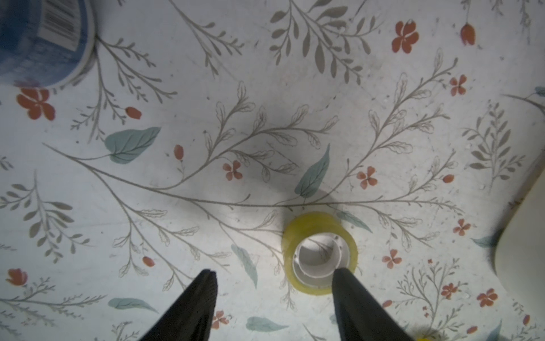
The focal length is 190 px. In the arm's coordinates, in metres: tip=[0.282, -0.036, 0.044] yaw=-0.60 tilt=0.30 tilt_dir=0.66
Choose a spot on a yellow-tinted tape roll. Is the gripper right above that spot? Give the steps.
Yellow-tinted tape roll: pixel (315, 223)
Spot straight below the gripper: (267, 239)
Offset right in the image ≈ 0.029 m
Offset up in the image ≈ 0.016 m
Image right, in the arm's axes = (cos(yaw), sin(yaw)) = (cos(-0.60), sin(-0.60)) = (0.825, -0.565)
Image up, in the arm's axes = (-sin(yaw), cos(yaw)) = (0.565, 0.825)
Move = offset right * image right + offset up * image up = 0.029 * (0.825, -0.565) + 0.016 * (0.565, 0.825) = (0.033, -0.003) m
New position = tip + move = (0.282, -0.036) + (0.033, -0.003) = (0.315, -0.039) m
Distance to move = sqrt(0.033^2 + (-0.003)^2) = 0.033 m
Lined up (within 0.02 m)? 0.033 >= 0.02, so no
